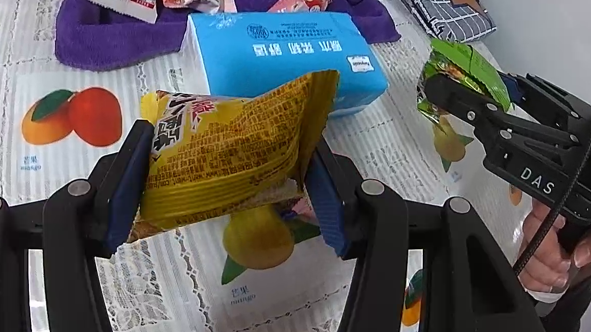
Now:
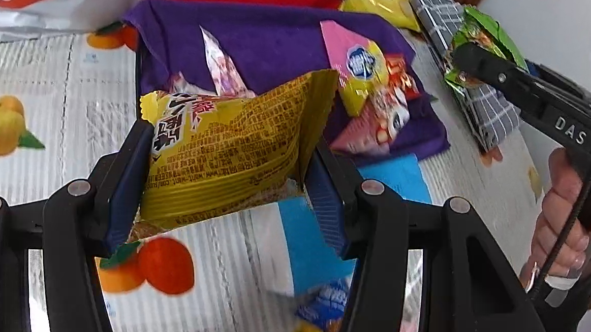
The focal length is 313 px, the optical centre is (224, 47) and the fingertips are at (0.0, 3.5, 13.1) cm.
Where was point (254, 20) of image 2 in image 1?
out of view
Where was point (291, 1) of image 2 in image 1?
out of view
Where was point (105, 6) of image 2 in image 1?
out of view
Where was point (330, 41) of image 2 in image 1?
out of view
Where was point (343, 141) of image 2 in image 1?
[276, 9]
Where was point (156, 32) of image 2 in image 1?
out of view
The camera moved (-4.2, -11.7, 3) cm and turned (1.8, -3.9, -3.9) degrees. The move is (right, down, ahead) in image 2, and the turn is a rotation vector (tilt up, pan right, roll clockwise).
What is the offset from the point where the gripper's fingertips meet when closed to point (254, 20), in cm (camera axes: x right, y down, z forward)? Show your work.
Match in image 1: out of view, so can't triangulate
Depth ≈ 36.8 cm
Right of the camera = (x - centre x) * depth / focal length = (254 - 224) * 36.8 / 313 = 3.5 cm
Down from the camera = (y - centre y) * depth / focal length = (20 - 47) * 36.8 / 313 = -3.2 cm
From the fingertips = (right, down, depth) - fingertips = (3.5, -3.2, 36.8) - (0.0, 3.5, 13.1) = (3.5, -6.7, 23.7) cm
Between the fingers? no
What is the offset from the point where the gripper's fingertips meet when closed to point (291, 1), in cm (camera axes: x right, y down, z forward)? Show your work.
Match in image 1: out of view, so can't triangulate
Depth ≈ 36.9 cm
Right of the camera ≈ 8.1 cm
Down from the camera ≈ -5.6 cm
From the fingertips = (right, down, depth) - fingertips = (8.1, -5.6, 36.9) - (0.0, 3.5, 13.1) = (8.1, -9.1, 23.8) cm
Between the fingers? no
